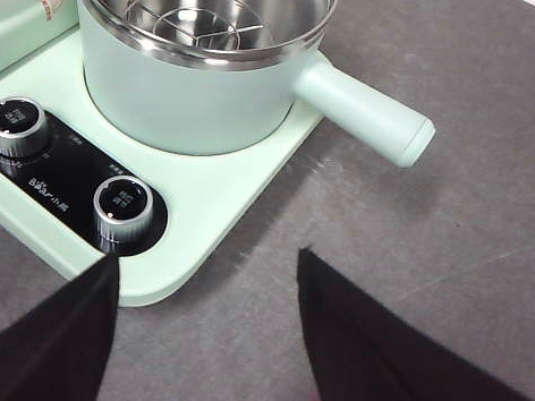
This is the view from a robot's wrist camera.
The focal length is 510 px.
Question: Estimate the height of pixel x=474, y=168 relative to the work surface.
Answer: 0.0 centimetres

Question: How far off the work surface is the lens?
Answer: 32.2 centimetres

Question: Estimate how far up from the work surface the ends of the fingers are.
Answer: 20.7 centimetres

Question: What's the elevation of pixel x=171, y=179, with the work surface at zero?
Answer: 5.5 centimetres

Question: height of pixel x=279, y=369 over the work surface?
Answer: 0.0 centimetres

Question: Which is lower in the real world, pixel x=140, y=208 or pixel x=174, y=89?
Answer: Pixel x=140, y=208

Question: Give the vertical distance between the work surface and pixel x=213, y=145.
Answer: 6.5 centimetres

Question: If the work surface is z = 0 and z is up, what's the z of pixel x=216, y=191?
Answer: 5.5 centimetres

